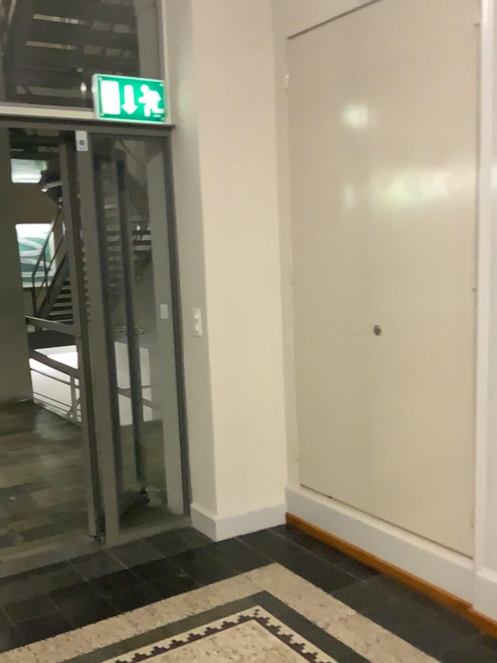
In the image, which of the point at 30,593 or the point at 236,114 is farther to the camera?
the point at 236,114

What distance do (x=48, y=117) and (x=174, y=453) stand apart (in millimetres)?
1895

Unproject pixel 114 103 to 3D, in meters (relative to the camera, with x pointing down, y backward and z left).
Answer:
(-1.09, -3.60, 0.64)

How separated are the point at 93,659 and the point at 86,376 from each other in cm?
169

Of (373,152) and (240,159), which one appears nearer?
(373,152)

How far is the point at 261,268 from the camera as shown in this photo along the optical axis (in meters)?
3.89

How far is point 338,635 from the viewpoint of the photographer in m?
2.85

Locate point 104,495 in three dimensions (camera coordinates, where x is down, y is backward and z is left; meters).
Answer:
(0.86, -3.87, 0.76)

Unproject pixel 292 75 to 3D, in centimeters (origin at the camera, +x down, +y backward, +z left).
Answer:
(-126, -370, -22)

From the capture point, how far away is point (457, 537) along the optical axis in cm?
305

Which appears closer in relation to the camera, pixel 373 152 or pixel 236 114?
pixel 373 152

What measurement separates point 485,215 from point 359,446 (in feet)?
4.29

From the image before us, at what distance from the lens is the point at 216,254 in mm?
3704

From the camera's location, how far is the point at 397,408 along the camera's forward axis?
3.27m

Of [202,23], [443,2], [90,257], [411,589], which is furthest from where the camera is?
[90,257]

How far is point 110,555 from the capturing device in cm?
368

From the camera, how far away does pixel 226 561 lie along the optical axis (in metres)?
3.56

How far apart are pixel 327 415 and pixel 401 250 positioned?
97cm

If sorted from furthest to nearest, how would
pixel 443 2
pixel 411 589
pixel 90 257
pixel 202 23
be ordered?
pixel 90 257 → pixel 202 23 → pixel 411 589 → pixel 443 2

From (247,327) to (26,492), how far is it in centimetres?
196

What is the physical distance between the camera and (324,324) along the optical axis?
12.0 feet

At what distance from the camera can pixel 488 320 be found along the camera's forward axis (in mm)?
2750

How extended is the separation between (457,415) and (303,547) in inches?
46.2
